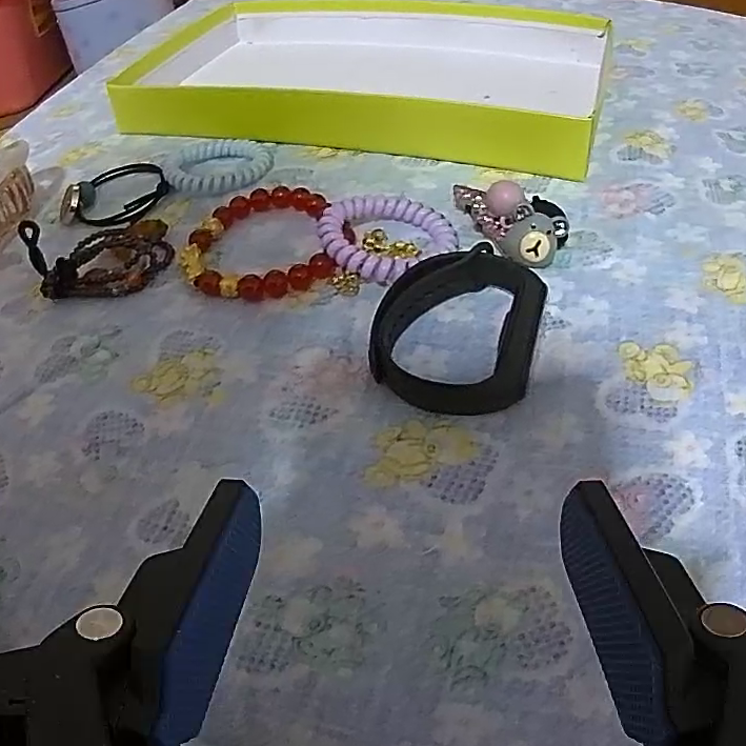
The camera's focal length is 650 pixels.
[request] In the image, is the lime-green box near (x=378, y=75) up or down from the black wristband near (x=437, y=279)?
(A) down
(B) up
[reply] B
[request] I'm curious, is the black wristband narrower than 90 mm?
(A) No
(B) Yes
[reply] B
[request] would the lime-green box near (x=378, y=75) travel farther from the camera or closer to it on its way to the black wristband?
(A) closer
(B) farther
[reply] A
